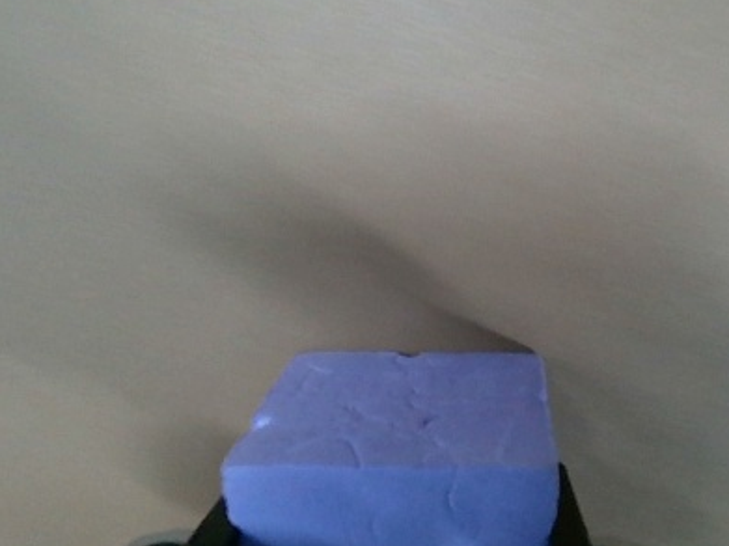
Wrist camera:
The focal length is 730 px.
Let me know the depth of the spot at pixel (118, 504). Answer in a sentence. I'd say 0.200 m.
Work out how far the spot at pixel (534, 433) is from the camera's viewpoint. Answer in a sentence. I'd say 0.131 m.
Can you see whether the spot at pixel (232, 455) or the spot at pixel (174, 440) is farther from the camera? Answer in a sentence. The spot at pixel (174, 440) is the more distant one.
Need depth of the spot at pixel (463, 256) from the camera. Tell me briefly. About 0.172 m.
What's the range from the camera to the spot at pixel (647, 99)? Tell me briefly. Close to 0.158 m.
